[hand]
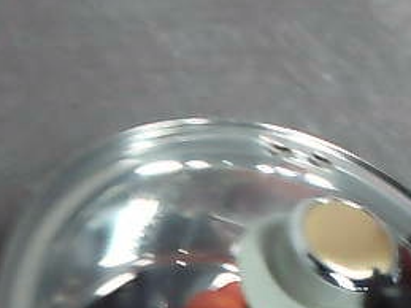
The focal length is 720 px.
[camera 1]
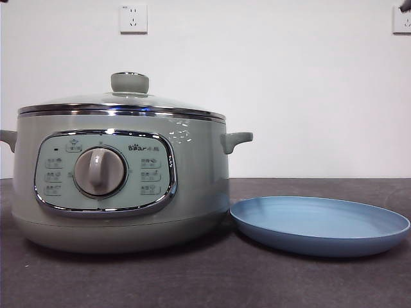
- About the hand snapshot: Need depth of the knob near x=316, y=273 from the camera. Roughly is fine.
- 26 centimeters
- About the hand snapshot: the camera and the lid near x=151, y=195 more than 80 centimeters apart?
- no
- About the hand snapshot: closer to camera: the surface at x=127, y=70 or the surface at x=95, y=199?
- the surface at x=95, y=199
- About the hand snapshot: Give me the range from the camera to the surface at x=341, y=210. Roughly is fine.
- 28 centimeters
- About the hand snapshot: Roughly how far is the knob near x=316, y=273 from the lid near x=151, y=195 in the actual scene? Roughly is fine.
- 12 centimeters
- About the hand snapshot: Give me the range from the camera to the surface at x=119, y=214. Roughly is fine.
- 35 centimeters
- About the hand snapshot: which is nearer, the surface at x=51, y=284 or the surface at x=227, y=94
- the surface at x=51, y=284
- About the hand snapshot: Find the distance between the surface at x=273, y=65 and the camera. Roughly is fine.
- 70 centimeters
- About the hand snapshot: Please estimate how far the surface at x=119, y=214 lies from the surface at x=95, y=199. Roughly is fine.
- 2 centimeters
